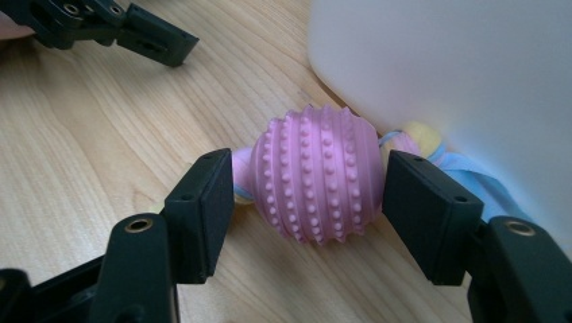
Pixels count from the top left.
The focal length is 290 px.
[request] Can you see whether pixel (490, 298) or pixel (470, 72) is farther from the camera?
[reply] Pixel (470, 72)
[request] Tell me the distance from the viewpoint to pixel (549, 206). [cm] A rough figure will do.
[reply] Approx. 10cm
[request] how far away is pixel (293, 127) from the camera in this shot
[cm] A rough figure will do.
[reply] Approx. 10cm
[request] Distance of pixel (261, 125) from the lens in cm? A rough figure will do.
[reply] Approx. 17cm
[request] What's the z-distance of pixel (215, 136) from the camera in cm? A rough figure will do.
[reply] Approx. 16cm
